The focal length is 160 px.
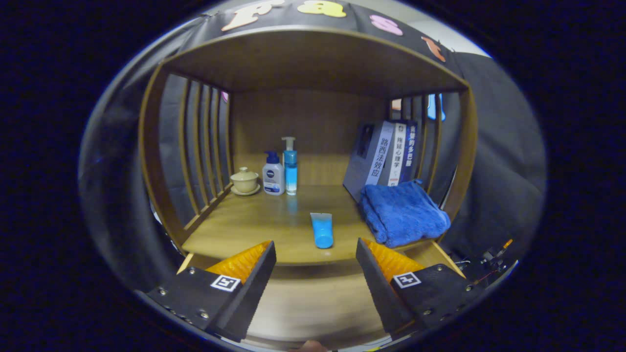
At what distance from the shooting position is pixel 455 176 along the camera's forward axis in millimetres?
238

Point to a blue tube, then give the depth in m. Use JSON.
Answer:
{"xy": [322, 230], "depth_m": 0.263}

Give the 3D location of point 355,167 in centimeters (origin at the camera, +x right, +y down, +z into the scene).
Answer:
(11.7, -5.3, 48.2)

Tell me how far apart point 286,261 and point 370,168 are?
30.8 centimetres

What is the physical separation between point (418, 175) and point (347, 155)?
25.0 cm

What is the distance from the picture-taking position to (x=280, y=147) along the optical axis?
19.57 inches

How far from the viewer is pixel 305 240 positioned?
0.276m

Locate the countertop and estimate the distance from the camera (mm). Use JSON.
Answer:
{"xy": [254, 220], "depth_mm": 327}

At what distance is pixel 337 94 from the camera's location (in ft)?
1.488

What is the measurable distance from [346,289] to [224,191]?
1.443 feet

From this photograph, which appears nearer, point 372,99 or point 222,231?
point 222,231

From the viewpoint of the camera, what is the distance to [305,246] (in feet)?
0.851

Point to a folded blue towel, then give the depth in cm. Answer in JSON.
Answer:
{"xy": [403, 212], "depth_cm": 26.8}

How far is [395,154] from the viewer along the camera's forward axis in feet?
1.223

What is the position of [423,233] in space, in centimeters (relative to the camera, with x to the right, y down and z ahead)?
(19.2, 10.6, 23.1)

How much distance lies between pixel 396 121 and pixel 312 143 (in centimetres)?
27.4

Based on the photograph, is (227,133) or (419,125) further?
(227,133)

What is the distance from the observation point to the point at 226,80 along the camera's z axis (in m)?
0.283

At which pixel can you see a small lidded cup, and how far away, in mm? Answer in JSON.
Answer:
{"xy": [244, 181], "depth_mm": 414}

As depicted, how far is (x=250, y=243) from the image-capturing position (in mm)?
252

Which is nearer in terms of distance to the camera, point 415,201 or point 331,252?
point 331,252
